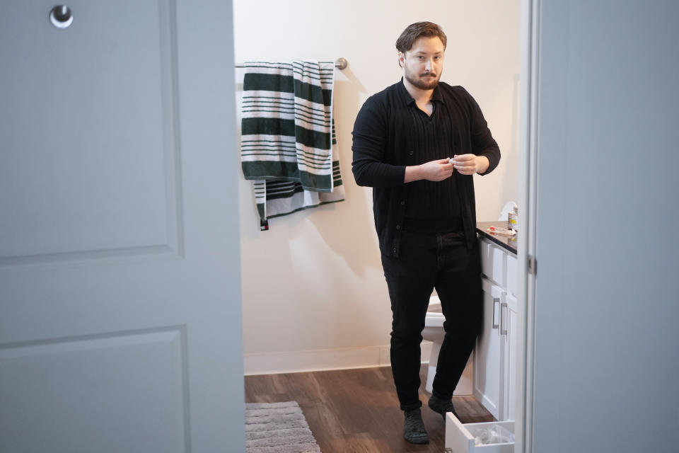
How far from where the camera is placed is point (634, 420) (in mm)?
1967

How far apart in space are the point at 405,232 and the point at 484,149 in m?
0.47

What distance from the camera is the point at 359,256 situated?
3.60m

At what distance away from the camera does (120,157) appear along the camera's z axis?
1559 millimetres

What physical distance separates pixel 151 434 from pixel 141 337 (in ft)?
0.76

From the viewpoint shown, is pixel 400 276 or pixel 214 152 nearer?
pixel 214 152

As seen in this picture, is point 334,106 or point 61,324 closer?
point 61,324

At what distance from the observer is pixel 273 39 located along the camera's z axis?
3.36 m

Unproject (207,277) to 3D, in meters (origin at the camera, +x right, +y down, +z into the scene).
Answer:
(-0.30, 0.12, 1.63)

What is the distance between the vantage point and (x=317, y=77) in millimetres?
3332

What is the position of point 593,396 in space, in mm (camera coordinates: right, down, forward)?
(692, 462, 1944)

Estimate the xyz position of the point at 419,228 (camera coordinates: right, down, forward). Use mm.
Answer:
(296, 7, 2654)

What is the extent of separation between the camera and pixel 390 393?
3.25m

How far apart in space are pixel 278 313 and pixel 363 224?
0.62m

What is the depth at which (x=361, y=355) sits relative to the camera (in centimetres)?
363

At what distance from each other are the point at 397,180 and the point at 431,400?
0.97 meters

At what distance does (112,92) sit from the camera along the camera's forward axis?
153 centimetres

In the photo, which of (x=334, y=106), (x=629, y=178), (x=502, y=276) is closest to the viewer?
(x=629, y=178)

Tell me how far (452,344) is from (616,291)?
99 centimetres

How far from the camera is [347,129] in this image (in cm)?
349

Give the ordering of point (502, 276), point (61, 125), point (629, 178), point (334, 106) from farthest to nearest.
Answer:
point (334, 106) > point (502, 276) > point (629, 178) > point (61, 125)

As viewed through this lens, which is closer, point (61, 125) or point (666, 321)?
point (61, 125)

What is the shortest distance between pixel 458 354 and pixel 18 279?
179 cm
